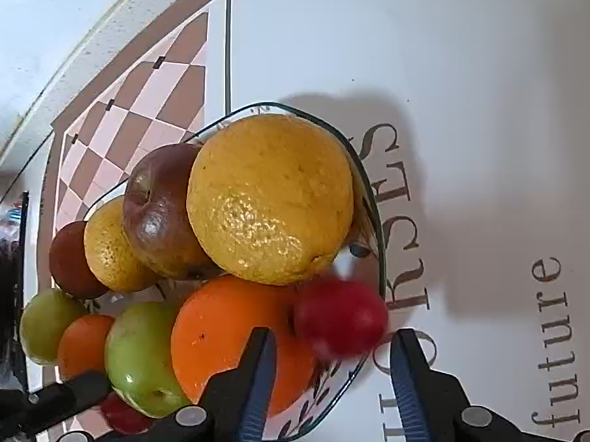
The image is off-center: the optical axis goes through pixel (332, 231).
Relative to the camera, where is the plum? Axes are x right, y down, z forward; units are centimetres.
(0.4, 2.6, 13.0)
